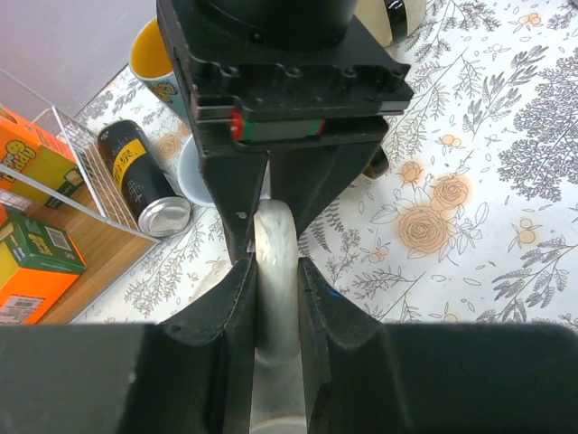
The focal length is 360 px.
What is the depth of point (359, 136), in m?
0.126
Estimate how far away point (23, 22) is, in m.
0.440
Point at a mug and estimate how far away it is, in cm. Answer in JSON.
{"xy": [149, 62], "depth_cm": 34.7}
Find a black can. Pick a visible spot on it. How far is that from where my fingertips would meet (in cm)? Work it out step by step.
Where the fingertips would meet: at (278, 263), depth ≈ 14.9 cm
Black can: at (161, 212), depth ≈ 35.2 cm
Ahead = object depth − fingertip depth = 35.2 − 14.9 = 20.3 cm
Right of the fingertips ≈ -11.9 cm
Down from the fingertips ≈ -2.5 cm
Straight-line distance = √(ahead² + right² + down²) = √(20.3² + (-11.9)² + (-2.5)²) = 23.7 cm
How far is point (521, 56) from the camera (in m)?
0.324
